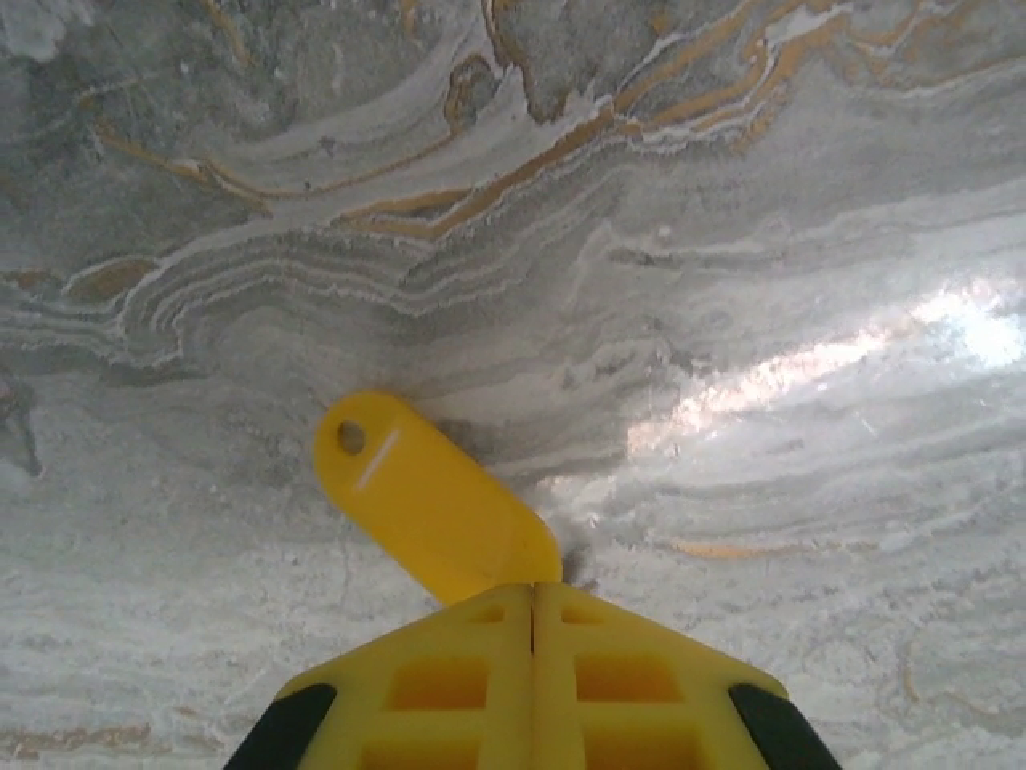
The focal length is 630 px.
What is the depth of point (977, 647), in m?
0.13
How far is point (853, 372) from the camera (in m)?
0.10
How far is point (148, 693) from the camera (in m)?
0.14
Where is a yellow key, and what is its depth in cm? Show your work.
Location: (457, 530)
Endpoints: (391, 556), (474, 460)
Span in the image = √((474 − 391)² + (556 − 460)²) = 127 px
Real span ≈ 2.2 cm
Depth = focal length × real span ÷ span in the image = 630 × 2.2 ÷ 127 = 10.9 cm
